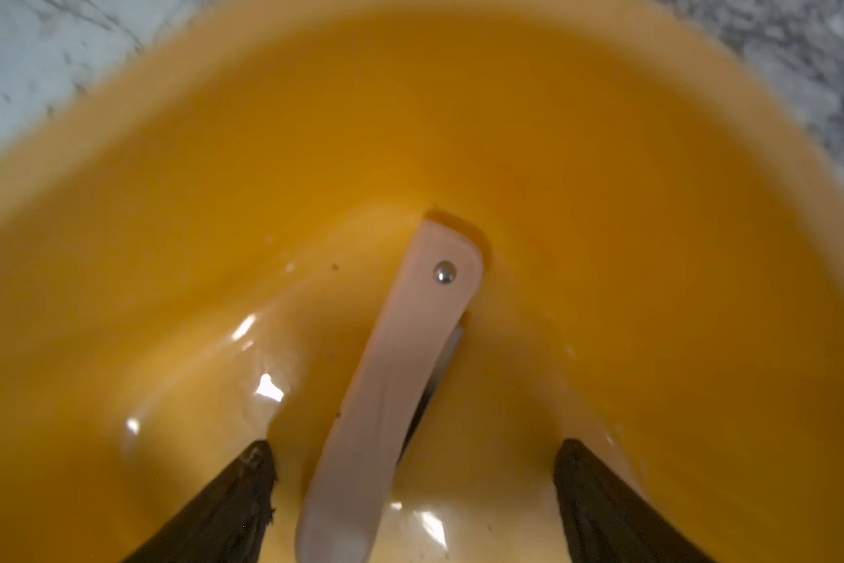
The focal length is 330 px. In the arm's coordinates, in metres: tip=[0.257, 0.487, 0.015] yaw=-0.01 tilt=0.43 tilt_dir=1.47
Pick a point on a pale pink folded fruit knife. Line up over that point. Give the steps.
Pale pink folded fruit knife: pixel (393, 388)
Going straight down, the gripper lands at: (408, 455)
Gap right in the picture ≈ -0.005 m
Gap up in the picture ≈ 0.021 m
Picture right, in the arm's axes = (cos(yaw), sin(yaw)) = (cos(-0.01), sin(-0.01)) = (1.000, -0.010)
Picture up, in the arm's axes = (-sin(yaw), cos(yaw)) = (0.010, 1.000)
Move = gap right * picture right + gap up * picture up = -0.005 * (1.000, -0.010) + 0.021 * (0.010, 1.000) = (-0.005, 0.021) m
Goal = tip + move = (0.257, 0.487) + (-0.005, 0.021) = (0.252, 0.508) m
Distance to move = sqrt((-0.005)^2 + 0.021^2) = 0.022 m
Lined up to begin with (within 0.02 m)? 0.022 >= 0.02, so no
